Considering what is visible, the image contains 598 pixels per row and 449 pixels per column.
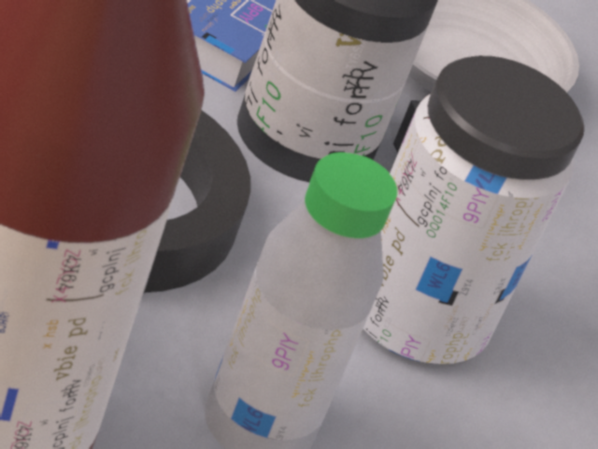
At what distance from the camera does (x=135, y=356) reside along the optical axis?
73.8cm

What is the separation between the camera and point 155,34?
527 millimetres

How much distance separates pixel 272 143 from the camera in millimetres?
842

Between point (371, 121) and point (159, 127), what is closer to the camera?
point (159, 127)

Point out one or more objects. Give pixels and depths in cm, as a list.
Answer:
- bottle [304, 310]: 66.3 cm

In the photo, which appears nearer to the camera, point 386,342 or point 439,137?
point 439,137

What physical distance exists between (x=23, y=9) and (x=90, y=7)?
0.067 ft

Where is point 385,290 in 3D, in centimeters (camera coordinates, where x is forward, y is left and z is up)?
(76.2, -3.5, -2.7)

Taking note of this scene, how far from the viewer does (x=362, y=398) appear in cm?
75.7

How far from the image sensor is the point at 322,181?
0.65m

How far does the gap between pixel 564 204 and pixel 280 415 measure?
24.8cm

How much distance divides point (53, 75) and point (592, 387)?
1.171 feet

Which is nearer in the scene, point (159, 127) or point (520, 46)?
point (159, 127)

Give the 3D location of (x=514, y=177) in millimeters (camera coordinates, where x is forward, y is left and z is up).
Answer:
(713, -81, 18)

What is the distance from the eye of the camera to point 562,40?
953 millimetres

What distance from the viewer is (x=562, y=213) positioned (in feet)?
2.91

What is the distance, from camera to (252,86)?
84.6cm

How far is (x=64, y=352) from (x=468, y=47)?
1.400 ft
